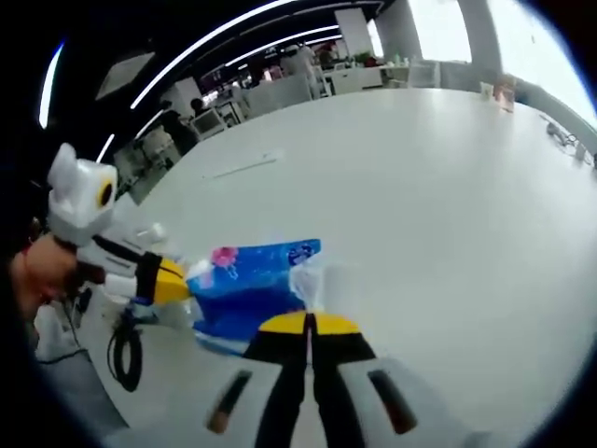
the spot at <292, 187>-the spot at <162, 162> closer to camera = spot at <292, 187>
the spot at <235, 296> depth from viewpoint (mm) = 142
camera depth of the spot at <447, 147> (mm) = 261
